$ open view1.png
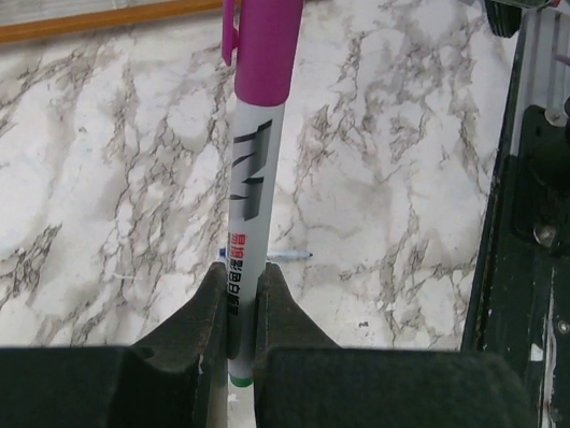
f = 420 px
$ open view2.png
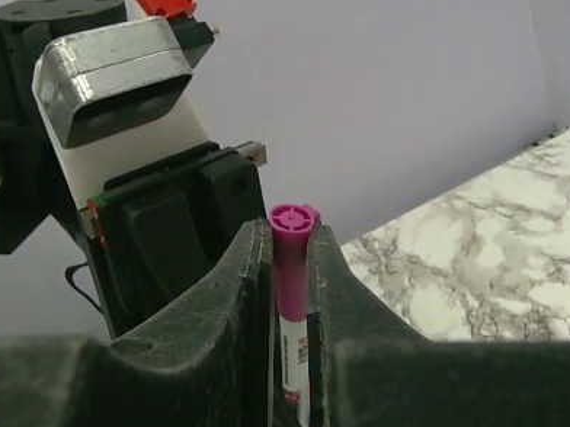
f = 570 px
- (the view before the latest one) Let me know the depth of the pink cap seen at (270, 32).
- From where the picture was taken, the pink cap seen at (270, 32) is about 3.0 inches away.
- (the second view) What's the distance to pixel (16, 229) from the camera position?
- The estimated depth of pixel (16, 229) from the camera is 11.6 inches.
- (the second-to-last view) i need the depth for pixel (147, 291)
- Pixel (147, 291) has a depth from the camera of 13.9 inches.
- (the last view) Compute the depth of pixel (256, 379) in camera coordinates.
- From where the picture was taken, pixel (256, 379) is about 3.9 inches away.
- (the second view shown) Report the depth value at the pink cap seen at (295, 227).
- The camera is separated from the pink cap seen at (295, 227) by 5.6 inches.
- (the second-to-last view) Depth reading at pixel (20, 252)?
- Pixel (20, 252) appears at a camera distance of 13.6 inches.
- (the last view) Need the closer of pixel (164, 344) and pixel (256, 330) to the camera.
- Between pixel (164, 344) and pixel (256, 330), the one closer to the camera is pixel (164, 344).
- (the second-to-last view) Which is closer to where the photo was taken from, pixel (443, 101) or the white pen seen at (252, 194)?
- Checking pixel (443, 101) against the white pen seen at (252, 194), the one with less depth is the white pen seen at (252, 194).
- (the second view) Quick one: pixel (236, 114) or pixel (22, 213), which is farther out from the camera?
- Looking at pixel (22, 213) and pixel (236, 114), the one further back is pixel (236, 114).
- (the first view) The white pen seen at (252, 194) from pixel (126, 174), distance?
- The segment joining the white pen seen at (252, 194) and pixel (126, 174) has a length of 13.2 inches.
